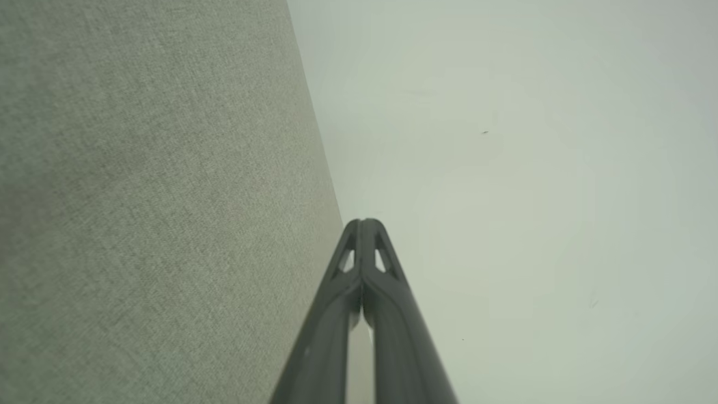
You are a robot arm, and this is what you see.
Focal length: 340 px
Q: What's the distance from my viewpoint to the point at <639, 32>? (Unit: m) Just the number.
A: 0.447
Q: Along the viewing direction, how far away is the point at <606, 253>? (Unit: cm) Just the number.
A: 63.6
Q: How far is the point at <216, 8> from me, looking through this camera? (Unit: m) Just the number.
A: 0.187
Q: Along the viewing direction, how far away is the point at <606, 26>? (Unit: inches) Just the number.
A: 17.8
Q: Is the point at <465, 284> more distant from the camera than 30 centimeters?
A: yes
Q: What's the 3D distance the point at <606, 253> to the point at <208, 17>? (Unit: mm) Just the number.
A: 749
